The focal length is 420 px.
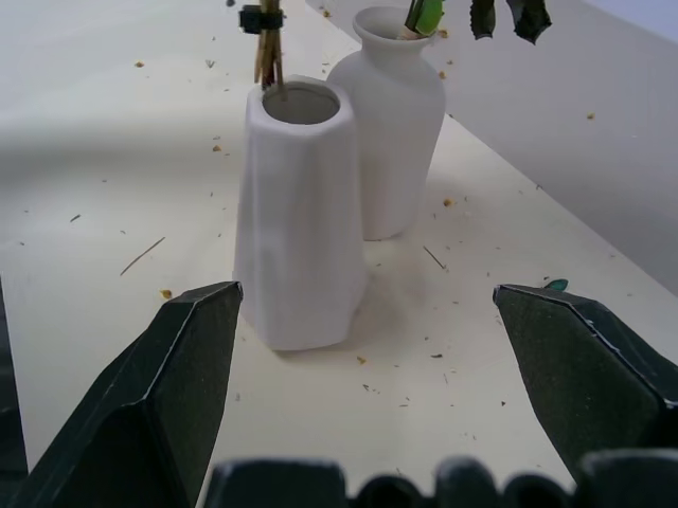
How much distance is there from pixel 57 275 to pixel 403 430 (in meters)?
0.232

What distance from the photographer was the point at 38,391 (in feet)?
0.722

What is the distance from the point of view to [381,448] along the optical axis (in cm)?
21.6

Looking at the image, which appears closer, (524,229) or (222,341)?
(222,341)

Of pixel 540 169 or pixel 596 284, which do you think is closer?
pixel 596 284

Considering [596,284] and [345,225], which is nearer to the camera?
[345,225]

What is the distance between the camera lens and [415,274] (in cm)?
28.7

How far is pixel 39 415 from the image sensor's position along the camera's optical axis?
0.213 m

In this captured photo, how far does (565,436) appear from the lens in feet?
0.253

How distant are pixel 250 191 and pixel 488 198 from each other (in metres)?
0.237

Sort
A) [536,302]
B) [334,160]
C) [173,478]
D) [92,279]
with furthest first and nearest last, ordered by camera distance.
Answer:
[92,279] > [334,160] > [536,302] > [173,478]

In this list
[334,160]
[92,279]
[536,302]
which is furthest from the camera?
[92,279]

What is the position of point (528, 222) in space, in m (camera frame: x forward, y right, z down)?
(0.330, 0.153, -0.024)

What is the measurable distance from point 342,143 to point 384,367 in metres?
0.141

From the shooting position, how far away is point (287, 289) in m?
0.197

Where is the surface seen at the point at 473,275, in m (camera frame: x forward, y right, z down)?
(0.291, 0.096, 0.016)

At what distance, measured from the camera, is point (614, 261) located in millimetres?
314

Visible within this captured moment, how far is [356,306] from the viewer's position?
258mm

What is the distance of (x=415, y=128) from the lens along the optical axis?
236 mm

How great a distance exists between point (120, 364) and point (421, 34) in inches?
8.53

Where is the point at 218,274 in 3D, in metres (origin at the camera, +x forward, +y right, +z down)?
(0.276, -0.076, 0.014)

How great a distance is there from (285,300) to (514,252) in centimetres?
19.0

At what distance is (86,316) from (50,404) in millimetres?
53
